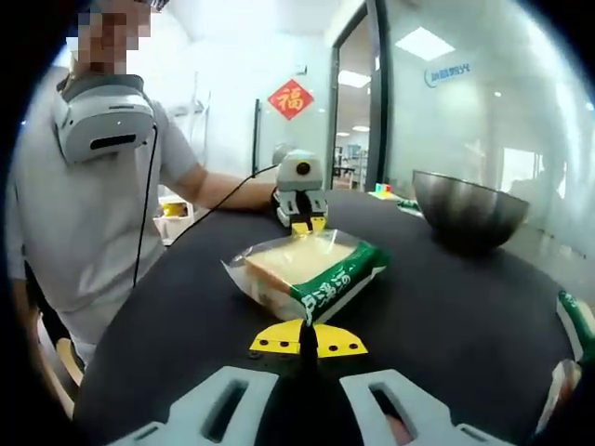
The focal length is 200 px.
1. what is distance of the bowl near (469, 209) to the camera
A: 9 inches B: 13 inches C: 6 inches
A: 9 inches
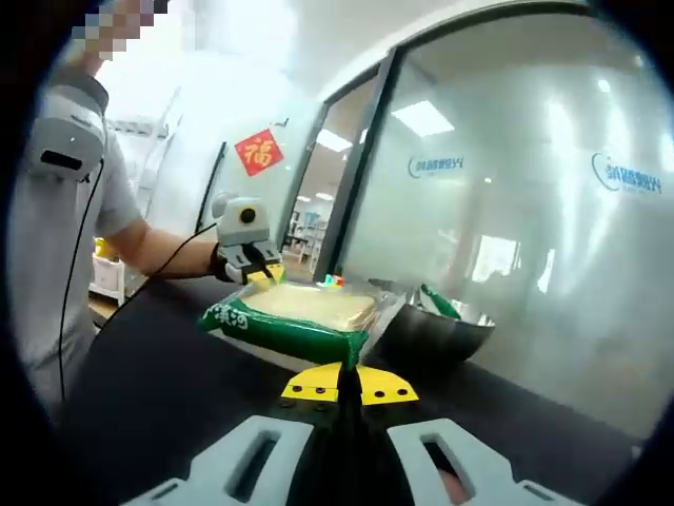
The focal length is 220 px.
2. what is distance of the red paper decoration near (258, 151) to the camera
A: 99 inches B: 64 inches
B: 64 inches
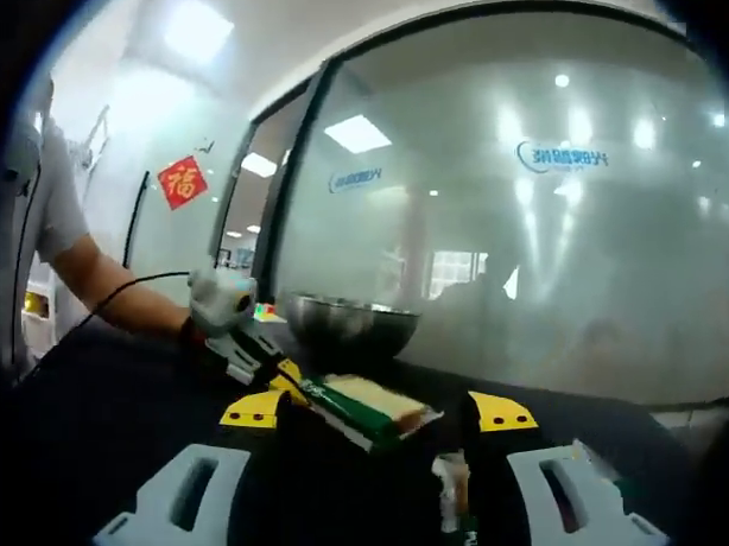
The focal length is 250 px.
3. what is distance of the metal bowl near (344, 323) to the camera
A: 28 inches B: 15 inches C: 8 inches D: 4 inches
B: 15 inches
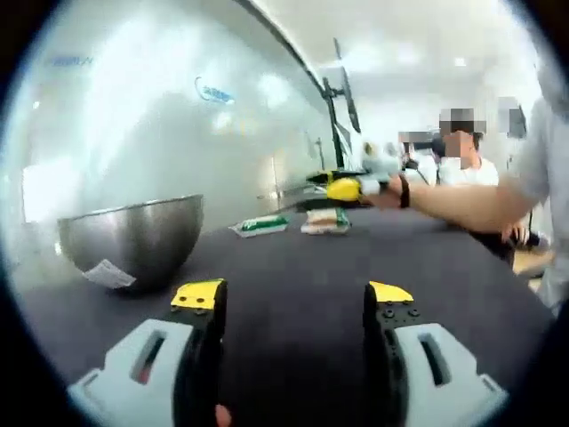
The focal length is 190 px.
4. what is distance of the point at (331, 283) to the camera
A: 4 inches B: 9 inches C: 1 inch D: 2 inches
B: 9 inches
